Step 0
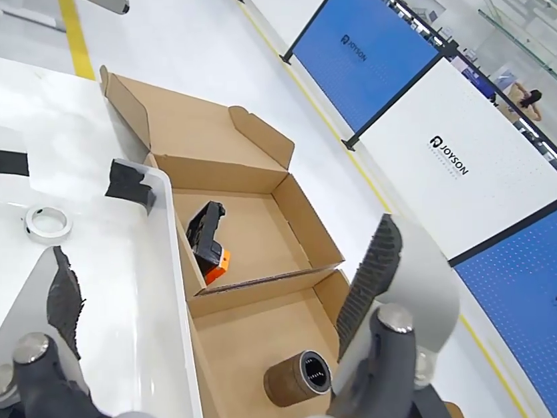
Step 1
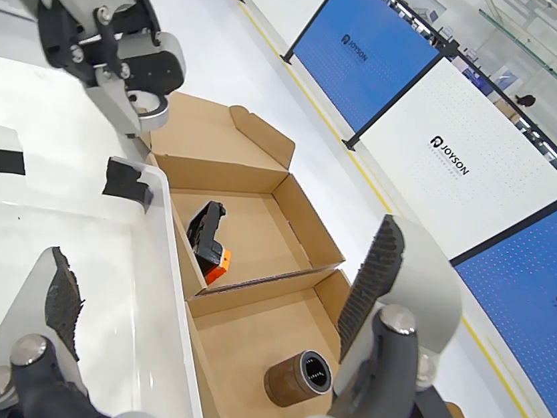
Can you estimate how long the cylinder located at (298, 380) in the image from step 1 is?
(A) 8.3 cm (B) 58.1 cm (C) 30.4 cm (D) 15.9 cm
(A)
